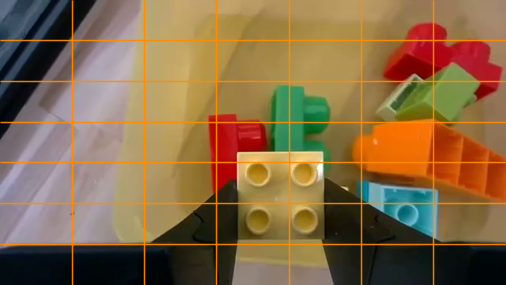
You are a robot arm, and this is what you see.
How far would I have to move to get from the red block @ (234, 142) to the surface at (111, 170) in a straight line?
11.2 centimetres
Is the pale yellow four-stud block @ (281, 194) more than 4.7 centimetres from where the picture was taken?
Yep
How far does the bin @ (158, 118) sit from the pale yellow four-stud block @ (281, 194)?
15.4 centimetres
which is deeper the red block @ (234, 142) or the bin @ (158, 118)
The bin
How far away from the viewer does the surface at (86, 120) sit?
21.4 centimetres
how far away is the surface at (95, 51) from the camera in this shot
22.1 centimetres
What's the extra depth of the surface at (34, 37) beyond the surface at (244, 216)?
11.9 centimetres
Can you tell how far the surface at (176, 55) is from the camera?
21.8 centimetres
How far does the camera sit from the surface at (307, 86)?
21.0 centimetres
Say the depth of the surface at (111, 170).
20.7 centimetres
